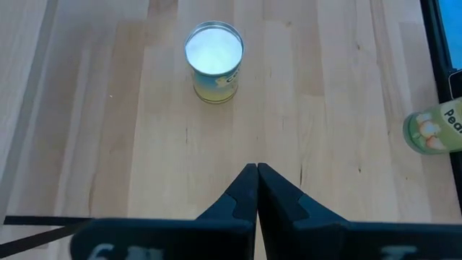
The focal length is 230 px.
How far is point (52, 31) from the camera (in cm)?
36.5
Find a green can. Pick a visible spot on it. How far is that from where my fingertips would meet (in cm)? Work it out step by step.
Where the fingertips would meet: at (254, 173), depth ≈ 11.0 cm
Green can: at (432, 127), depth ≈ 30.9 cm
Ahead = object depth - fingertip depth = 30.9 - 11.0 = 19.9 cm
Right of the fingertips ≈ 25.6 cm
Down from the fingertips ≈ -2.5 cm
Straight-line distance = sqrt(ahead^2 + right^2 + down^2) = sqrt(19.9^2 + 25.6^2 + (-2.5)^2) = 32.5 cm
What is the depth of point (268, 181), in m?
0.084
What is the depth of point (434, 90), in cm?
37.4
